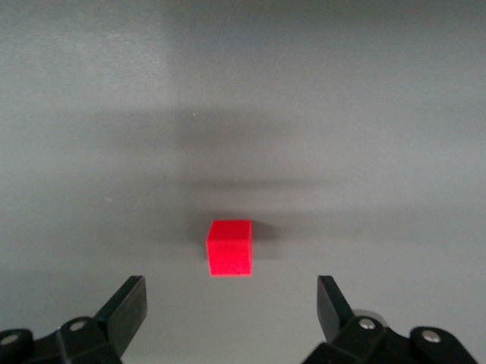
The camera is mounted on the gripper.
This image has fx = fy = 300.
**Question:** the cube, width
Use metres. Number only.
**Answer:** 0.037

